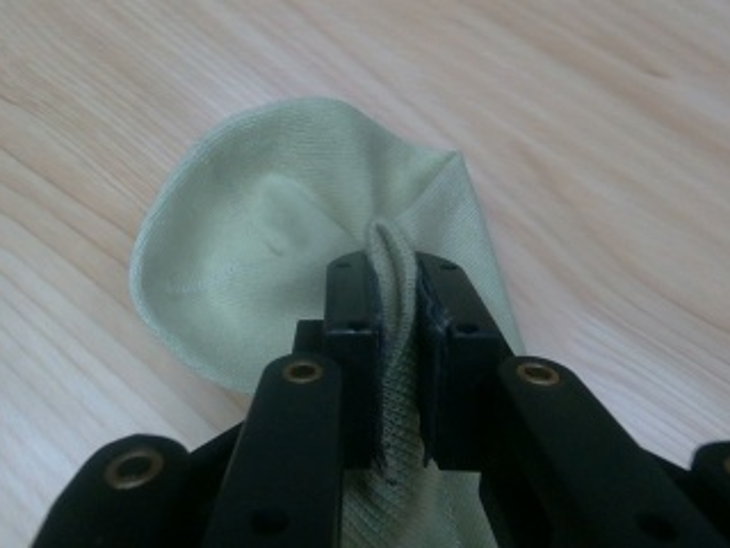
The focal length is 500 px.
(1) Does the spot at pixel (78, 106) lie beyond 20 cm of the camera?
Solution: no
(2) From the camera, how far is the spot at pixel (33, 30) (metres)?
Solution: around 0.162 m
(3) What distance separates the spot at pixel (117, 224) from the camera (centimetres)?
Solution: around 14.4 cm
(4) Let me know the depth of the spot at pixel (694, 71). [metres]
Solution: around 0.185 m
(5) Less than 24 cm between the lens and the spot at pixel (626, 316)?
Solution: yes
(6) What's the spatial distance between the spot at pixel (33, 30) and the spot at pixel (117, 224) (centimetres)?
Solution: around 8.1 cm
